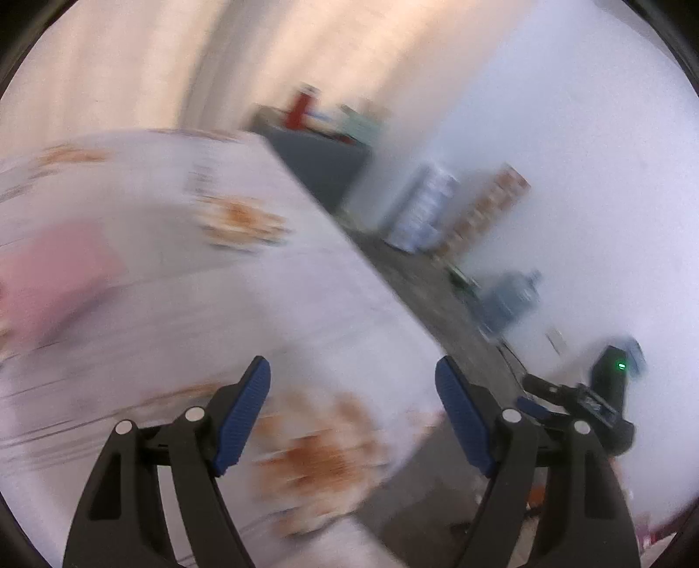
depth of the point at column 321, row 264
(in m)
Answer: 0.291 m
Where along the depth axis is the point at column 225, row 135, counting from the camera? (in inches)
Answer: 14.9 in
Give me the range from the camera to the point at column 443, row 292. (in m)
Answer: 1.425 m
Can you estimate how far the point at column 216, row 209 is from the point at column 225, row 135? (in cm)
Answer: 23.4 cm
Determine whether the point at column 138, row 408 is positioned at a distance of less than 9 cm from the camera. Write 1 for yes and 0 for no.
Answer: 0
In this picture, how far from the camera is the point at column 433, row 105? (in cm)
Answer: 96.4 cm
